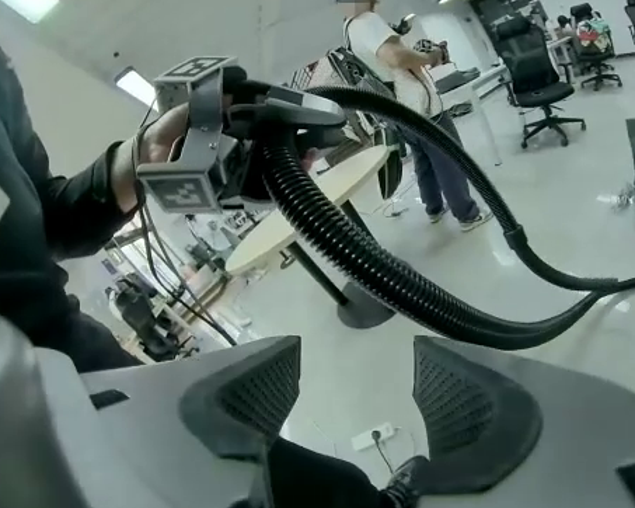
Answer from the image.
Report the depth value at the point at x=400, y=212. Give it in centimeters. about 193.0 cm
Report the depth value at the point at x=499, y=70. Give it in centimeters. about 106.8 cm
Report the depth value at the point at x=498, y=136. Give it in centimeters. about 168.8 cm
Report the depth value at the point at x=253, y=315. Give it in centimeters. about 240.9 cm
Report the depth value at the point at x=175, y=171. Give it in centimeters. about 15.0 cm
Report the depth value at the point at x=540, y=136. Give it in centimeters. about 117.5 cm
